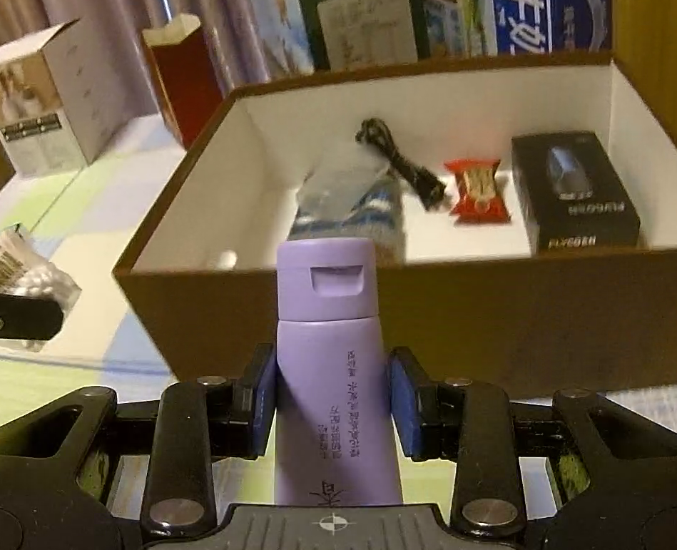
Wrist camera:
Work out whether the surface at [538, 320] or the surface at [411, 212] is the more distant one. surface at [411, 212]
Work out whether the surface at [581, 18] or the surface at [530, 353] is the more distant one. surface at [581, 18]
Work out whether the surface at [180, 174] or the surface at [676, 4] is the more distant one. surface at [676, 4]
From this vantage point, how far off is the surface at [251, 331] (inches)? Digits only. 11.6
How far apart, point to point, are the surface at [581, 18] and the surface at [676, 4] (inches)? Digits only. 10.7
